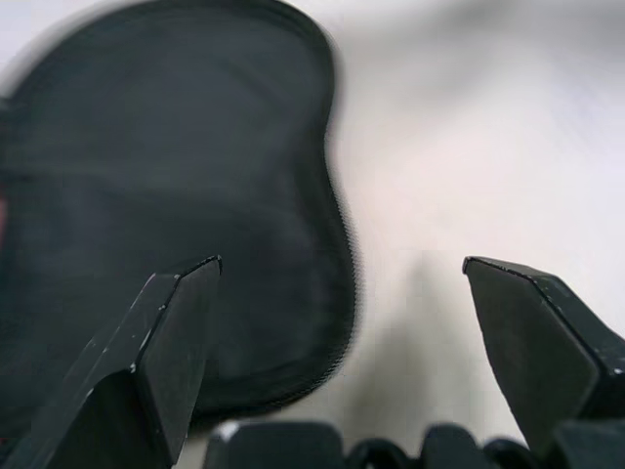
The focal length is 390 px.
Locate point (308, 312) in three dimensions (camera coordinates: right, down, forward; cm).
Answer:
(-0.2, 2.7, 13.5)

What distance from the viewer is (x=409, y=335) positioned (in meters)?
0.127

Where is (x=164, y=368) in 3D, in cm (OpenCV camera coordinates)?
(-2.5, 2.3, 6.5)

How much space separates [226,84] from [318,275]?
135 millimetres

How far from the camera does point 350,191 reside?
167mm

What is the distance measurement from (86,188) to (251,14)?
0.526 ft

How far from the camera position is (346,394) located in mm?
119

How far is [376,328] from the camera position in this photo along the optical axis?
13.0 centimetres

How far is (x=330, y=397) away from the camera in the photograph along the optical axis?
11.9 cm

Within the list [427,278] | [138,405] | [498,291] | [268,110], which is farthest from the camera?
[268,110]

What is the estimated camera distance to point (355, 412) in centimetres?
11.5

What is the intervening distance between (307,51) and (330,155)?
0.086m

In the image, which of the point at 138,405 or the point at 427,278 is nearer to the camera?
the point at 138,405

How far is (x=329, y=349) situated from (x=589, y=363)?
80 mm

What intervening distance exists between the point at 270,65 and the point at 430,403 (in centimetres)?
19.3

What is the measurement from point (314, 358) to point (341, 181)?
0.260 feet

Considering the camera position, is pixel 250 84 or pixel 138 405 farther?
pixel 250 84

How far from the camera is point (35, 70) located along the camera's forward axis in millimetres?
242

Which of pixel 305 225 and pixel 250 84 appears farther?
pixel 250 84

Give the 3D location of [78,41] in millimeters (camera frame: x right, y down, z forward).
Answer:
(-158, -132, 256)

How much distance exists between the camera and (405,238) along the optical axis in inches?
5.93

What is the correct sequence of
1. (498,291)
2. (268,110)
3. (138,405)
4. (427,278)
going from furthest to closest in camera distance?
(268,110) → (427,278) → (498,291) → (138,405)

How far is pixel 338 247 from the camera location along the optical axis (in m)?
0.150
